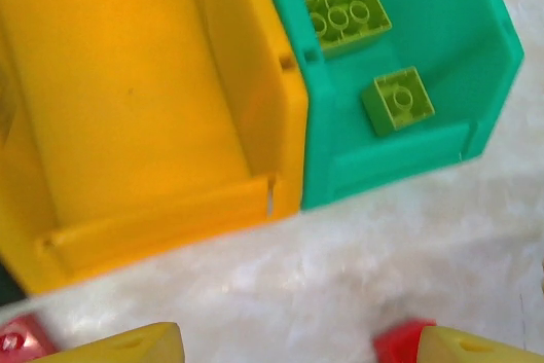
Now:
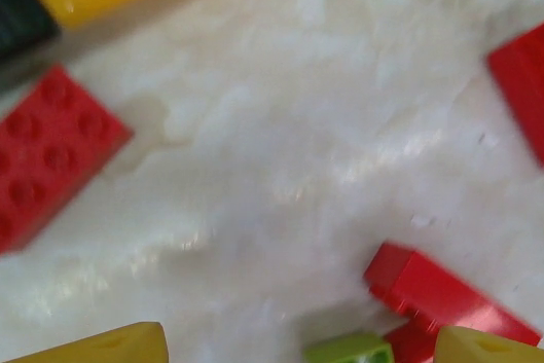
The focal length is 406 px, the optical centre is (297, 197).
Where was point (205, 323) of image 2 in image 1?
out of view
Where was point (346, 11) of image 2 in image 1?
[273, 282]
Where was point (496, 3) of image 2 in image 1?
[393, 290]
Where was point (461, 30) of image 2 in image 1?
[362, 308]
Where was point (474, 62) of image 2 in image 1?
[368, 336]
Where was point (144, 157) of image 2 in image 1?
out of view
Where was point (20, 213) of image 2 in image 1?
out of view
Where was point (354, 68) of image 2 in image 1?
[270, 330]
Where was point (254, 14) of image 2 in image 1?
[198, 275]
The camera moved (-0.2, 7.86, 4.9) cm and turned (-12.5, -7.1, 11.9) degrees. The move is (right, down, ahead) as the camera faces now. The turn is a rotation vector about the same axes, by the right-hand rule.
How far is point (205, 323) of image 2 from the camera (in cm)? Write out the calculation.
In image 1: out of view, so can't triangulate
Depth by eye ≈ 16.6 cm
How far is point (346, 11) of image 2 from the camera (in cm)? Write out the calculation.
In image 1: (273, 282)
Lens distortion: small
Corrected for the turn = (273, 282) rotated by (12.5, 7.1, -11.9) degrees = (332, 191)
Shift in y = 191 - 11 = 180 px
Pixels from centre = 191 - 197 = -6 px
Depth = (focal length · move down - pixels from centre · move ahead) / shift = (406 · 7.86 - (-6) · 4.9) / 180 = (3191.16 - (-29.4)) / 180 = 3220.56 / 180 = 17.9 cm
